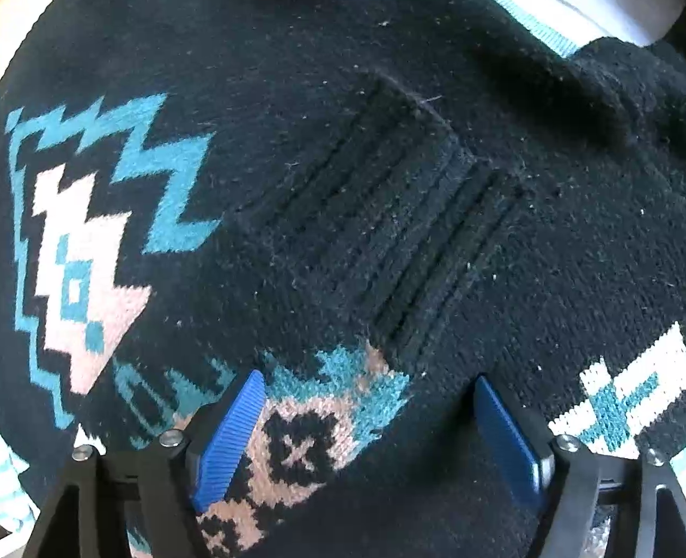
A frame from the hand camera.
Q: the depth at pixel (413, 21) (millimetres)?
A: approx. 110 mm
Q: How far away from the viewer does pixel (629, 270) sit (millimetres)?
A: approx. 88 mm
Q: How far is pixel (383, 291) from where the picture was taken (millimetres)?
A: approx. 107 mm
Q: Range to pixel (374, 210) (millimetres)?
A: approx. 105 mm
